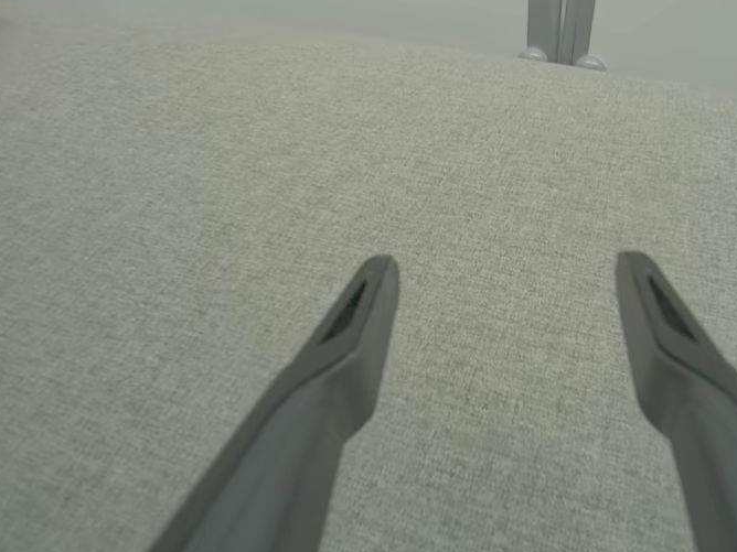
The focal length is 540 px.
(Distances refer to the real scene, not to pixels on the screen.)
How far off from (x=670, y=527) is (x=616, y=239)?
0.345 feet

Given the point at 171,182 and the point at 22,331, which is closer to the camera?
the point at 22,331

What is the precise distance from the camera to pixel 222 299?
0.21 metres

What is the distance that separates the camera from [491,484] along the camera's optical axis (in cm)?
15.1

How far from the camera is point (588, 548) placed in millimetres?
136

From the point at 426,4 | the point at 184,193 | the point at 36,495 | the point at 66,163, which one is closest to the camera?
the point at 36,495

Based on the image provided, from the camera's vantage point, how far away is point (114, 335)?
0.678ft

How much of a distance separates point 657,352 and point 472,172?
0.17m

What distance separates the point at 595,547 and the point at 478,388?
0.175ft

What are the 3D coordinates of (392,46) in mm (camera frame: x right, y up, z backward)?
(15, 154, -360)

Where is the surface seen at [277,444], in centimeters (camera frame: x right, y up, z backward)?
(-1.1, -2.1, -7.5)

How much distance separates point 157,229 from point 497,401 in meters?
0.15

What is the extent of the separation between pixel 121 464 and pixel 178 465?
0.055 ft

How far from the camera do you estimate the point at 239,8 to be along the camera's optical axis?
773mm

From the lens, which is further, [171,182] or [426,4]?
[426,4]

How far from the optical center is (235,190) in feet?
0.82

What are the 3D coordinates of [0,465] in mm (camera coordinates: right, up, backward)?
(-104, -54, -183)

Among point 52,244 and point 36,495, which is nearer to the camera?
point 36,495

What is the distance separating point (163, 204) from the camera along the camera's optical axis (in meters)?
0.25

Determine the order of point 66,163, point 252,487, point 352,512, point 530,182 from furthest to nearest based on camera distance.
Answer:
point 66,163, point 530,182, point 352,512, point 252,487

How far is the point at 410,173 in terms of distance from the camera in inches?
9.62

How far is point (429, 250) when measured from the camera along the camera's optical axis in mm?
210

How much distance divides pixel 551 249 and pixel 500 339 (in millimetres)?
47
